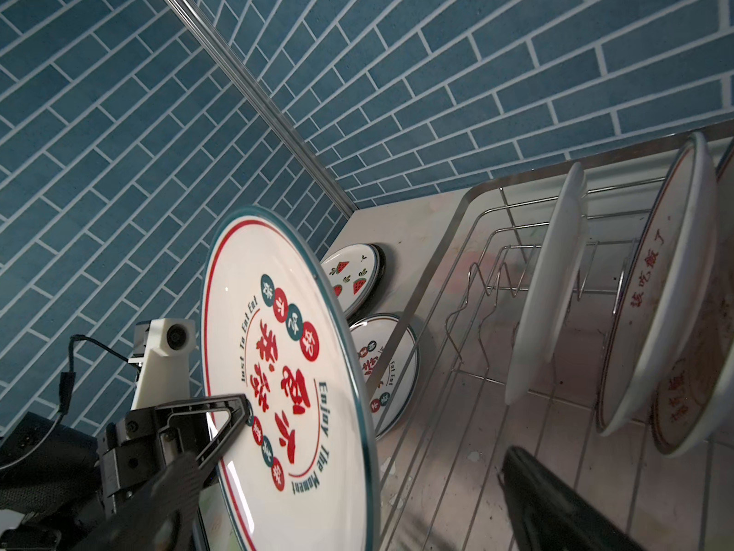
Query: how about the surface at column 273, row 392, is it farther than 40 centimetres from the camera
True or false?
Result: False.
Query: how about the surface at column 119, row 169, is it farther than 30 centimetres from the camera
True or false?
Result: True.
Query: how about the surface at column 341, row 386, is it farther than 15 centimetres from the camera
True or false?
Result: False.
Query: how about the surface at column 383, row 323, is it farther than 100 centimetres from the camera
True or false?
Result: False.
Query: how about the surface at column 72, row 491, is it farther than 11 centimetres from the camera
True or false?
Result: True.
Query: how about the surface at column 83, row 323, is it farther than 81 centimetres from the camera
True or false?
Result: False.
